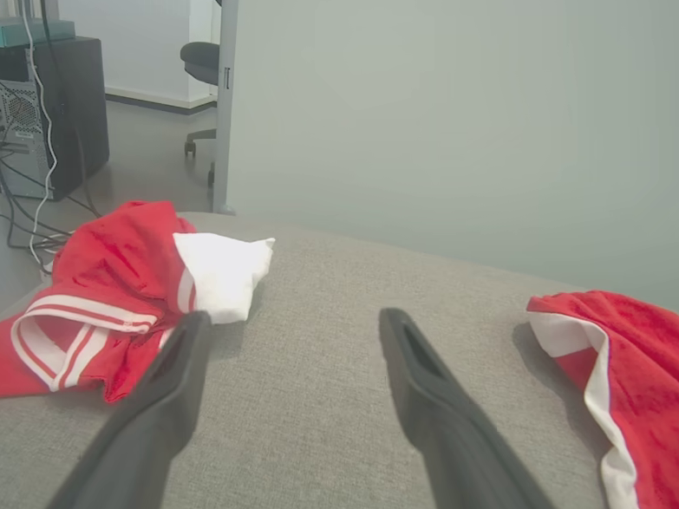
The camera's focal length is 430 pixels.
depth of the surface at (647, 332) (cm): 35.0
lens-to-surface at (379, 505) distance (cm): 22.5
the surface at (166, 226) z distance from camera (cm): 29.3
the surface at (195, 486) camera range (cm): 21.7
